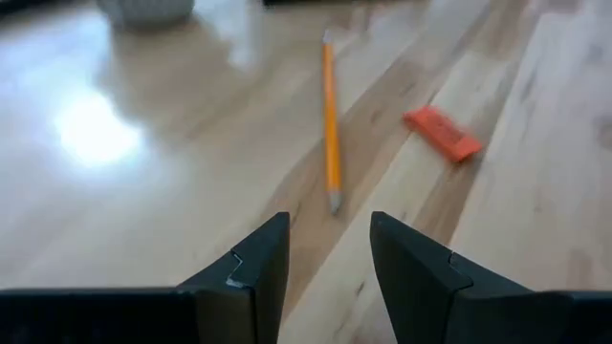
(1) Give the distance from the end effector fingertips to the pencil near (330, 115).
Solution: 0.112 meters.
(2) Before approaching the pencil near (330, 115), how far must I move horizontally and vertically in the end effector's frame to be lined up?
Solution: 0.004 meters right, 0.023 meters up.
